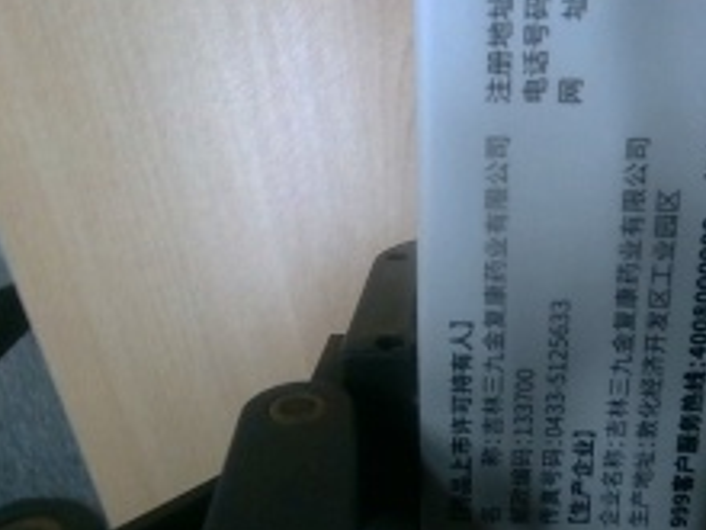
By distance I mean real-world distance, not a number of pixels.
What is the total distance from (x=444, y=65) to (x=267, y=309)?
0.15 meters

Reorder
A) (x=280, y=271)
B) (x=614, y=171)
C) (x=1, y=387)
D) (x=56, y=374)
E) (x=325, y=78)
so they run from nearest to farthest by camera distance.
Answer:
(x=614, y=171) < (x=325, y=78) < (x=280, y=271) < (x=56, y=374) < (x=1, y=387)

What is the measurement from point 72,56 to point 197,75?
1.27 inches

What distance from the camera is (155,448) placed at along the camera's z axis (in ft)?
0.76

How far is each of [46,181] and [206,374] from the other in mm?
69

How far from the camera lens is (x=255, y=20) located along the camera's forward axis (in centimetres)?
17.8

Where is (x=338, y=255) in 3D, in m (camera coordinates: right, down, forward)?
(-0.003, -0.003, 0.196)

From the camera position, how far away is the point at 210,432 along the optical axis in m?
0.23

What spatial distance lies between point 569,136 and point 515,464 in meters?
0.04

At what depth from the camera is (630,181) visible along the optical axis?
2.38 inches

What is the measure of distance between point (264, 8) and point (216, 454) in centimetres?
13.5

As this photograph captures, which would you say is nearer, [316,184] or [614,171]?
[614,171]

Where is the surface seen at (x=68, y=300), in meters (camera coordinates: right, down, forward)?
(-0.080, 0.010, 0.217)

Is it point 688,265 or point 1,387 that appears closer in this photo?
point 688,265

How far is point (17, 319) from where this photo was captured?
0.46 metres

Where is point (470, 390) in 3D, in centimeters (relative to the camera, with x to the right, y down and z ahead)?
(1.2, 1.3, 7.0)

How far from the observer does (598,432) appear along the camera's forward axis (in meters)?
0.07

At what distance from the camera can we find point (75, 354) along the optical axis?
224 millimetres

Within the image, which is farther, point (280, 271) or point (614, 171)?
point (280, 271)

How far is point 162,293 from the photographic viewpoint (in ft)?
0.69

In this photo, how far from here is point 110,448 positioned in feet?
0.77

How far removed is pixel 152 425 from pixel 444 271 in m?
0.18

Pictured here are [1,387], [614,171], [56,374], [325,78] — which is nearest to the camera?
[614,171]
